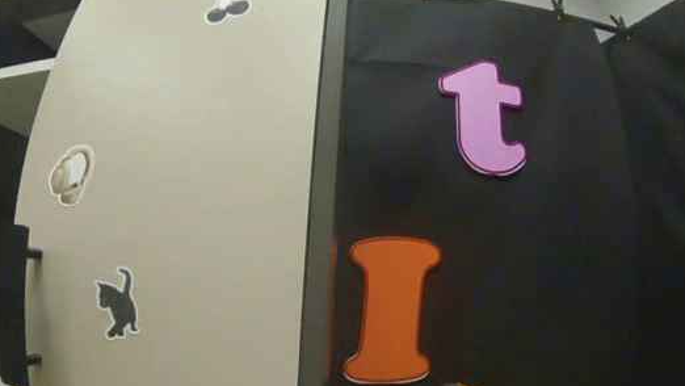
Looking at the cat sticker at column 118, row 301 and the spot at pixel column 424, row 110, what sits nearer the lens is the cat sticker at column 118, row 301.
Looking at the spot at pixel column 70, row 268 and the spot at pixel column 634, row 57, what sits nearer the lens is the spot at pixel column 70, row 268.
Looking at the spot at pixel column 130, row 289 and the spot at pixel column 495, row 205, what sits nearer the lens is the spot at pixel column 130, row 289.
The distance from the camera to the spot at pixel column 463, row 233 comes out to 29.1 inches.
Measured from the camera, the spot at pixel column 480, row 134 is 31.2 inches away.
